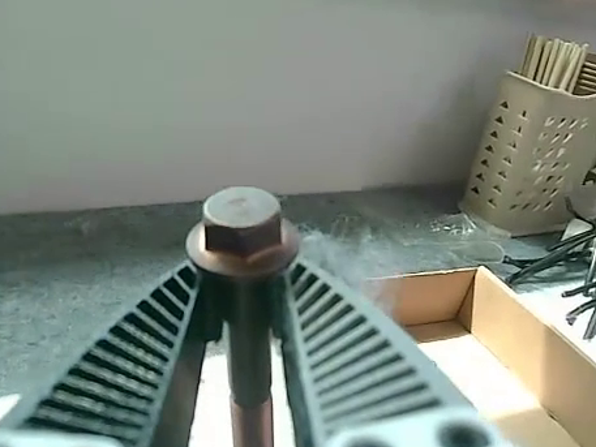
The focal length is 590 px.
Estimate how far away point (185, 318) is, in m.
0.105
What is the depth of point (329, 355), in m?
0.092
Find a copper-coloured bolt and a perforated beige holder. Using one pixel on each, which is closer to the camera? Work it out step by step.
Copper-coloured bolt: at (245, 318), depth ≈ 11.4 cm
Perforated beige holder: at (551, 136), depth ≈ 54.4 cm
Comparison: 11.4 < 54.4
Closer: copper-coloured bolt
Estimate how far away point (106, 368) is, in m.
0.092
